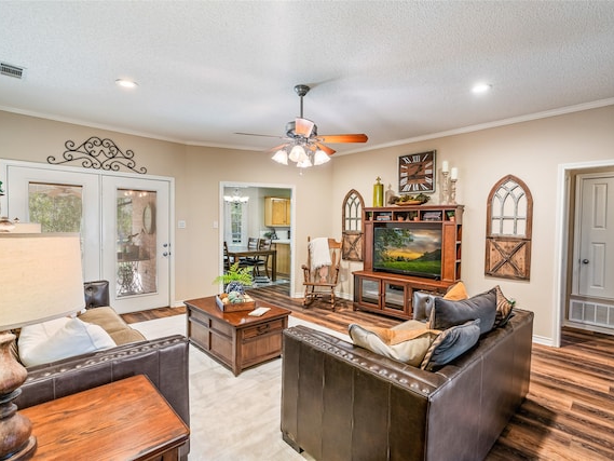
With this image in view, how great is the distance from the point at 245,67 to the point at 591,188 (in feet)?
15.0

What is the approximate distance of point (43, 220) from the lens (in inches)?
164

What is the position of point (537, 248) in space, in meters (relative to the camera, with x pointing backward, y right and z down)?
(-3.56, 2.73, 0.22)

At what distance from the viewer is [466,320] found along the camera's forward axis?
1733 mm

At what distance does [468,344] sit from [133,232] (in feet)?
15.7

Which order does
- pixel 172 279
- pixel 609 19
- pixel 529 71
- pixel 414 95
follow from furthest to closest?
1. pixel 172 279
2. pixel 414 95
3. pixel 529 71
4. pixel 609 19

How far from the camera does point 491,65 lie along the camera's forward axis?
2463mm

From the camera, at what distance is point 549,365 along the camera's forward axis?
299cm

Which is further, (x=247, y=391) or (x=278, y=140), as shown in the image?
(x=278, y=140)

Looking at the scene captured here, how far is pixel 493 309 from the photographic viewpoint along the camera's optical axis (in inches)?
75.6

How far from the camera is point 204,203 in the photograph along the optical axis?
5299 mm

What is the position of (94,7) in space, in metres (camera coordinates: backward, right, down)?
(-1.95, -1.27, -1.35)

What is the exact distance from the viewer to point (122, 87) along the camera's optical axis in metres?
3.17

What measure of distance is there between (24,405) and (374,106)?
3.52 m

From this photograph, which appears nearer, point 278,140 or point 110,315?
point 110,315

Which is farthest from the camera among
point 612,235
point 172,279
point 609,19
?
point 172,279

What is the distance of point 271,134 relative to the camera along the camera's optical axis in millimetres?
4642

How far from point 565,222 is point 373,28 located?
313cm

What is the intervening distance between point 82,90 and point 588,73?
4694 millimetres

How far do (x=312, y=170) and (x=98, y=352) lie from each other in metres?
4.72

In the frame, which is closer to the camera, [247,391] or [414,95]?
[247,391]

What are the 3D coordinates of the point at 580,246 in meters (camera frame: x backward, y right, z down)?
(-4.08, 3.73, 0.22)

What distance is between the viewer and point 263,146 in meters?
5.41
